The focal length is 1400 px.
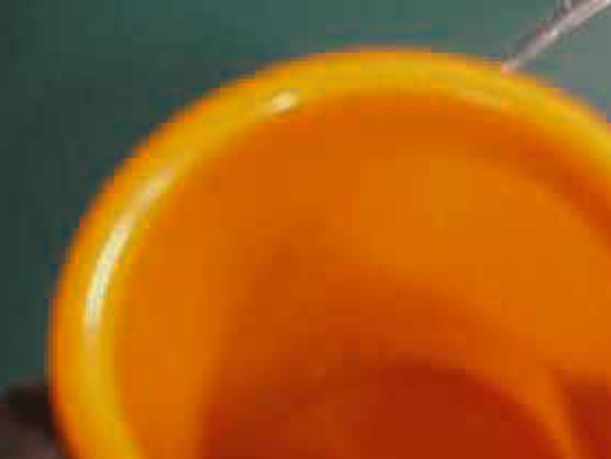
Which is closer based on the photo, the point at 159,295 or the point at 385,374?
the point at 159,295

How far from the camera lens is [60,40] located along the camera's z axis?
0.186 m

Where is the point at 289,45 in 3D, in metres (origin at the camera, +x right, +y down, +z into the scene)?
(-0.002, -0.024, 0.187)

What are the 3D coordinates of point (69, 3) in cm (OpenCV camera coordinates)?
(-3.1, -3.0, 19.0)

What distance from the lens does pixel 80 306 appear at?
114mm

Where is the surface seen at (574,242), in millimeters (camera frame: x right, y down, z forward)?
(25, 1, 128)

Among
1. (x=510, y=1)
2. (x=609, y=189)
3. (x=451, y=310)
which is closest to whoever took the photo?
(x=609, y=189)

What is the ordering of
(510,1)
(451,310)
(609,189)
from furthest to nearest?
(510,1), (451,310), (609,189)

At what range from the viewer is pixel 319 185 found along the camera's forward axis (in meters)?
0.134

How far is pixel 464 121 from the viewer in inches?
4.95

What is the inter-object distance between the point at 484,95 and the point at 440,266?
0.087 feet

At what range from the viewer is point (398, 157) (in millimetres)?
131

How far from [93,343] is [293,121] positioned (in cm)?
2.8

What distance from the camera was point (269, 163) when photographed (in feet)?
0.421

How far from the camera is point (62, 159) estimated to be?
17.7 cm

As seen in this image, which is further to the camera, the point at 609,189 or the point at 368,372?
the point at 368,372

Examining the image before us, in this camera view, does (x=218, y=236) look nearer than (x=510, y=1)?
Yes

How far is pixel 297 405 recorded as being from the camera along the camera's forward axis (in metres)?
0.157

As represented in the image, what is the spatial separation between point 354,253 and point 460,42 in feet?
0.177

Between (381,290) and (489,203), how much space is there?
0.81 inches

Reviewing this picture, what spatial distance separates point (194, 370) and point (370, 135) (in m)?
0.030

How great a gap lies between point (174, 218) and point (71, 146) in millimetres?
58

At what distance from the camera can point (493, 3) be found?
0.627ft
